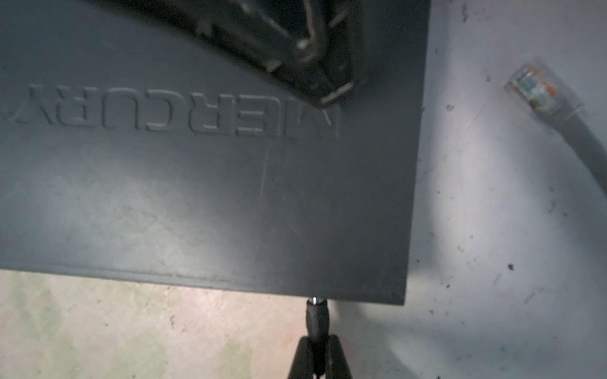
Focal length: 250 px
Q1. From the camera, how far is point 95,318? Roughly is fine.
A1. I'd estimate 11 centimetres.

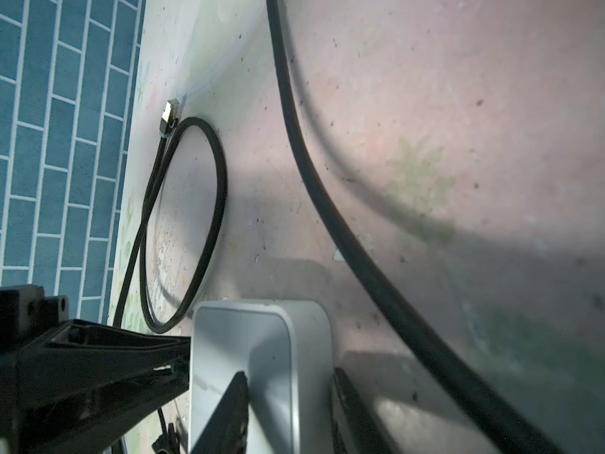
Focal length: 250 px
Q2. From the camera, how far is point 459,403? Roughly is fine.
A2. I'd estimate 7 centimetres.

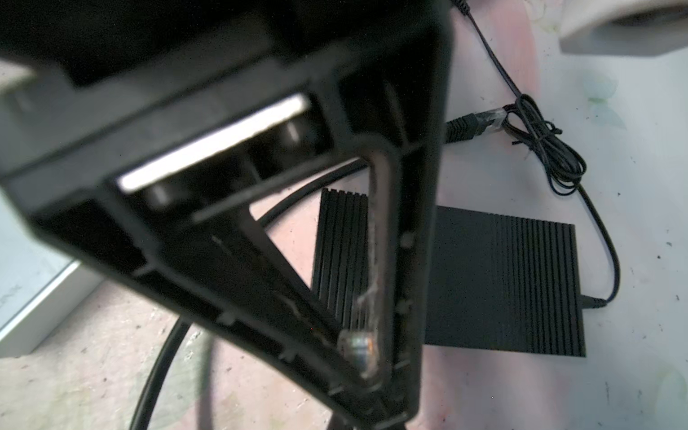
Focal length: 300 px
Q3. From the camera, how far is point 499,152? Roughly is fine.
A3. I'd estimate 20 centimetres.

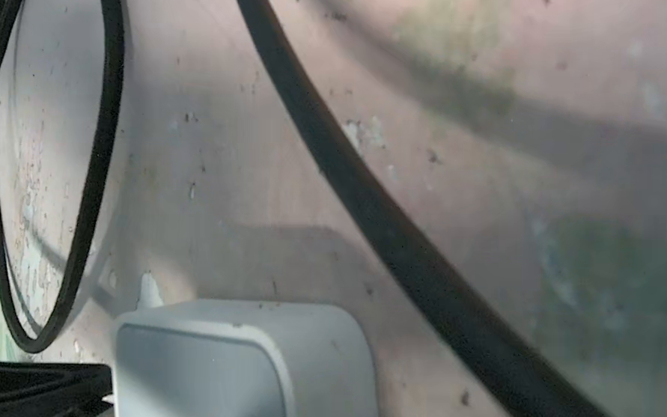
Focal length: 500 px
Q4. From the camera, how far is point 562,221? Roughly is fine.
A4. I'd estimate 7 centimetres.

